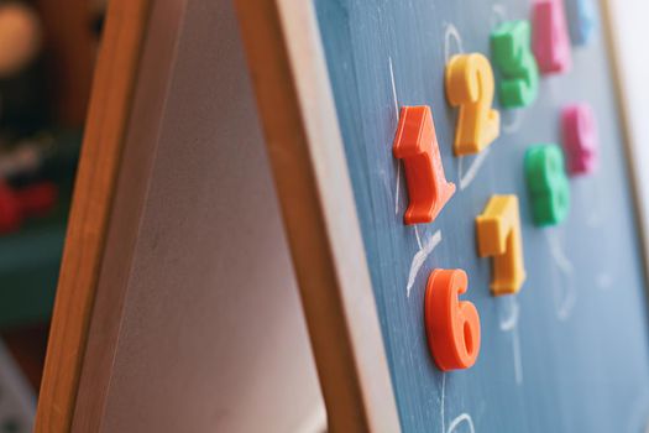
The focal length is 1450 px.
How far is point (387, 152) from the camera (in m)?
0.454
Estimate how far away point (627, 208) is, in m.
0.780
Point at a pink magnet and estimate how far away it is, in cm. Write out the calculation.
Pixel: (580, 139)
Edge pixels: (576, 104), (584, 173)
Apparent size = sqrt((584 - 576)^2 + (173 - 104)^2) = 69 px
Real size: about 3.2 cm
Depth = focal length * real size / apparent size = 1450 * 3.2 / 69 = 67.2 cm
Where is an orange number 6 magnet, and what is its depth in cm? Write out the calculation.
Pixel: (450, 321)
Edge pixels: (444, 270), (458, 369)
Apparent size = sqrt((458 - 444)^2 + (369 - 270)^2) = 100 px
Real size: about 3.2 cm
Depth = focal length * real size / apparent size = 1450 * 3.2 / 100 = 46.4 cm
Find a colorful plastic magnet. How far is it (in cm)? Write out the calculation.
Pixel: (422, 165)
Edge pixels: (413, 107), (429, 222)
Apparent size = sqrt((429 - 413)^2 + (222 - 107)^2) = 116 px
Real size: about 3.7 cm
Depth = focal length * real size / apparent size = 1450 * 3.7 / 116 = 46.2 cm
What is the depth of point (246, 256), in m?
0.556
